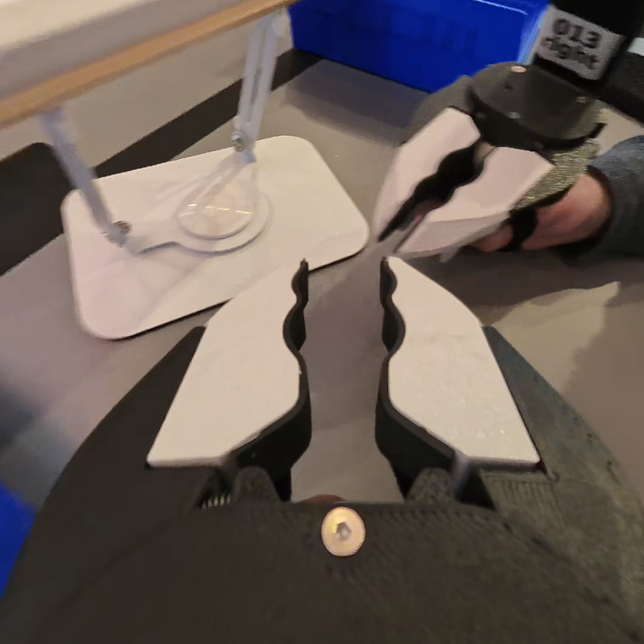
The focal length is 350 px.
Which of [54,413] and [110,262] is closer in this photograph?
[54,413]

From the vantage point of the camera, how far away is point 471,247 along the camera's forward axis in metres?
0.288

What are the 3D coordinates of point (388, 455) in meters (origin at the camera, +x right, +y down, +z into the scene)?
(0.015, 0.029, 0.078)

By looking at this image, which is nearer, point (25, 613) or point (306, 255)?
point (25, 613)

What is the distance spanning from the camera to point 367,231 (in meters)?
0.292

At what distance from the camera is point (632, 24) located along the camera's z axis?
0.136m

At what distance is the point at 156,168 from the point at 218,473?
0.337 m

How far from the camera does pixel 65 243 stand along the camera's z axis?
0.287m

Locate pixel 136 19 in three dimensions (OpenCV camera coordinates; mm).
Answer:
(-67, -110, 121)

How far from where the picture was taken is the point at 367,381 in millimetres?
237

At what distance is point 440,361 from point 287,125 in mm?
364

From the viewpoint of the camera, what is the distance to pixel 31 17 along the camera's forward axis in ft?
0.329

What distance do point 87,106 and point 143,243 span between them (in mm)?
222

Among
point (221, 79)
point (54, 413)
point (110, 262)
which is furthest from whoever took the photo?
point (221, 79)

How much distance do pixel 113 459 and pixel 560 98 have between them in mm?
251

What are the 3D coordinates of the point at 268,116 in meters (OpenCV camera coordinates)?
(-0.059, -0.228, 0.367)

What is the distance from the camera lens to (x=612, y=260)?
0.282m

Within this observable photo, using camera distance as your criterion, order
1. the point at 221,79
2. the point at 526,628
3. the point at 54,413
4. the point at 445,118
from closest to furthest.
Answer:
1. the point at 526,628
2. the point at 445,118
3. the point at 54,413
4. the point at 221,79

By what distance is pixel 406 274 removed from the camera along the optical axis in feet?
0.368

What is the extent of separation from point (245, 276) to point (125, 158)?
0.190 meters

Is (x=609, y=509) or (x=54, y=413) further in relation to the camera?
(x=54, y=413)

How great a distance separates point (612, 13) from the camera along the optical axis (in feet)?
0.449

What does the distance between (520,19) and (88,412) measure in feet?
1.565
